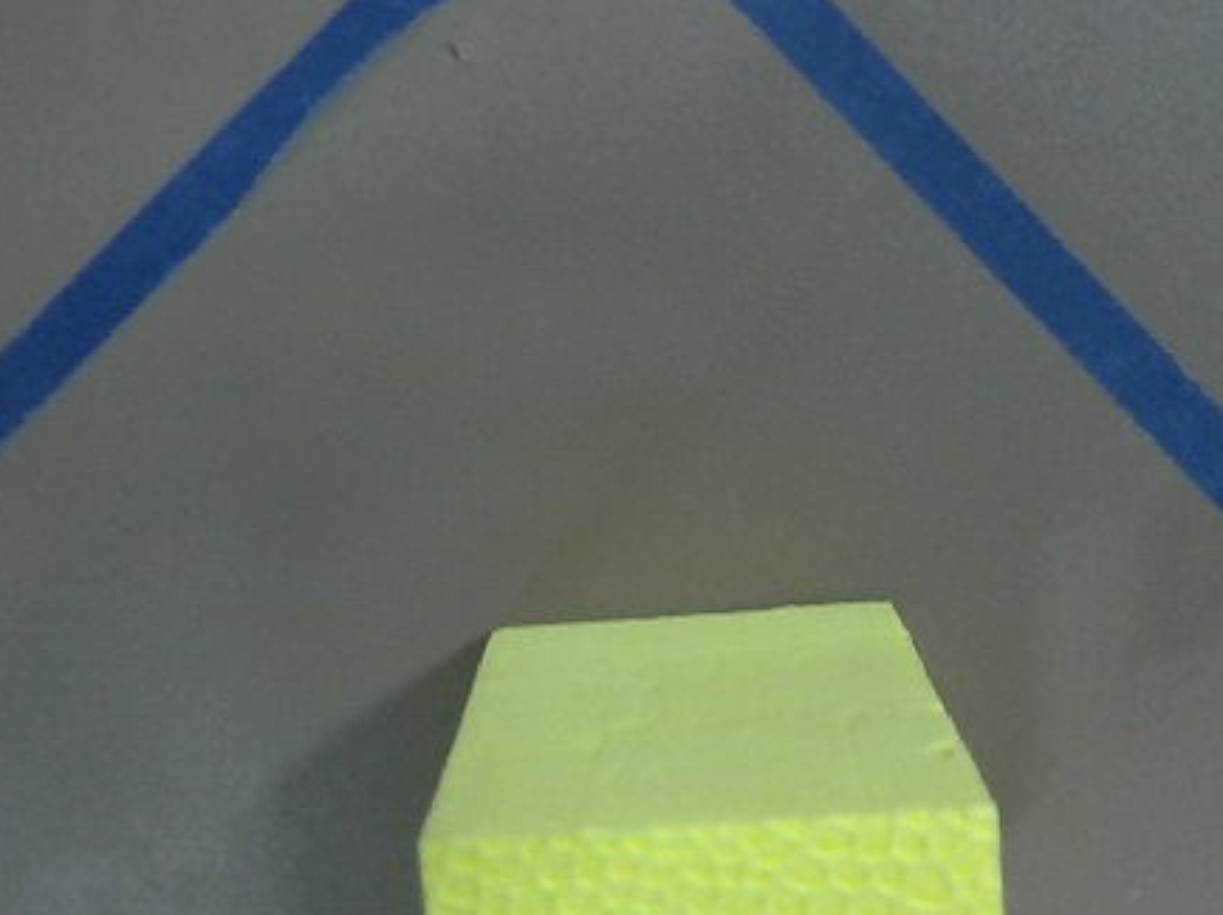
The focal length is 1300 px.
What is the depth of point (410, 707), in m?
0.198
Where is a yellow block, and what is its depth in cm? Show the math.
Position in the image: (707, 803)
Edge pixels: (436, 794), (989, 794)
Size in the image = 989 - 436 = 553 px
Real size ≈ 5.9 cm
Depth = focal length × real size / size in the image = 1300 × 5.9 / 553 = 13.9 cm
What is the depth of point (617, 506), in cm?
19.3
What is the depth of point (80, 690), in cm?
20.0
